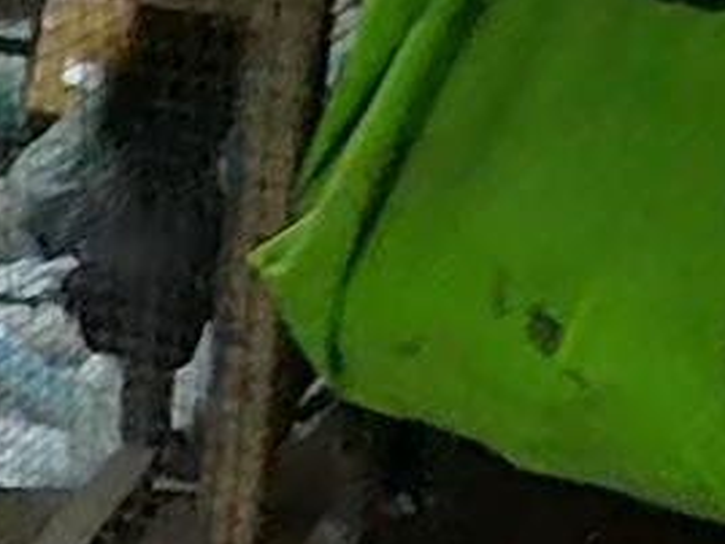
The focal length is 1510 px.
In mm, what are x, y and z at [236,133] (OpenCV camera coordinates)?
(-64, -70, 767)

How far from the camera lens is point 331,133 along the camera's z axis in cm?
72.4

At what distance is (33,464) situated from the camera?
1.32m

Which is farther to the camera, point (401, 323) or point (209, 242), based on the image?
point (209, 242)

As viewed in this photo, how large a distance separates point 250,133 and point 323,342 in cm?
12.1

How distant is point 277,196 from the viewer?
0.77 meters

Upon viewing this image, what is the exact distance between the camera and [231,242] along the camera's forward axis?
795mm

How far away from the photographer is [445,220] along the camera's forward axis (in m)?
0.66

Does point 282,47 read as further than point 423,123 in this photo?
Yes

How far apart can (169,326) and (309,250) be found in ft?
0.65

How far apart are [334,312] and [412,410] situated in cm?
5.9

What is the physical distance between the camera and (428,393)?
694 mm

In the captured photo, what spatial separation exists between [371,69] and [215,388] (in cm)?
22.6

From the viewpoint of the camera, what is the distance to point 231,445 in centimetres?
83.0

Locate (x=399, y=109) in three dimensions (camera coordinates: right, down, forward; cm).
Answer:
(1.6, -7.1, 67.0)

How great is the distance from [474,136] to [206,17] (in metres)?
0.18

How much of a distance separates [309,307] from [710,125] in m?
0.20

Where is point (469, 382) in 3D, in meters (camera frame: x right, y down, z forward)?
(0.046, 0.048, 0.660)

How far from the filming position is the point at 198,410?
843 millimetres

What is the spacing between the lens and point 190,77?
30.96 inches
